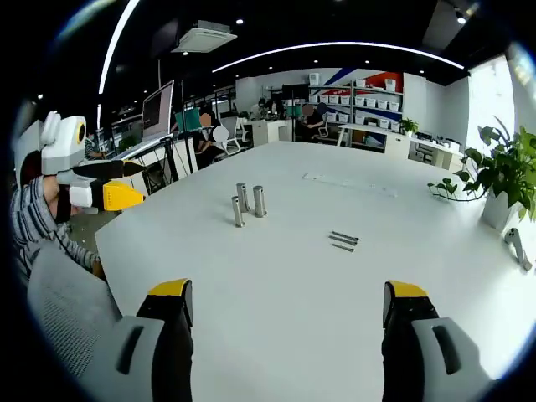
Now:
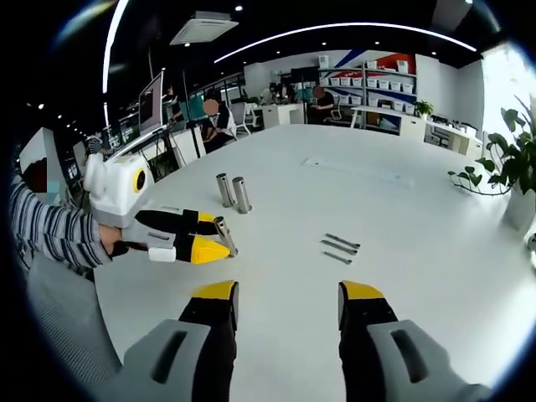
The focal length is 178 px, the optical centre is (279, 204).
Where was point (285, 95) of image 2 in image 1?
[274, 111]
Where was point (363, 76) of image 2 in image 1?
[351, 94]
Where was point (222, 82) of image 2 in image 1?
[213, 94]
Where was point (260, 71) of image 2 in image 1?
[251, 86]
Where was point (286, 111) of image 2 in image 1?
[275, 127]
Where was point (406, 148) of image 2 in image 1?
[392, 164]
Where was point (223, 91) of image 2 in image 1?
[213, 104]
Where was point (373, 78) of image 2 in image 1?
[360, 96]
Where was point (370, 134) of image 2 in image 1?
[358, 151]
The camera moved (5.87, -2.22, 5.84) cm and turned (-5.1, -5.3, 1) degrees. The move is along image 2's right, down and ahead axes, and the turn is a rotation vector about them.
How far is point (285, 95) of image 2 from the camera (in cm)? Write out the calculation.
Match in image 1: (274, 111)
Lens distortion: too large to triangulate
Depth by eye ≈ 392.1 cm
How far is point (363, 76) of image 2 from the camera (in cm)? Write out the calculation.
Match in image 1: (351, 94)
Lens distortion: too large to triangulate
Depth by eye ≈ 343.6 cm
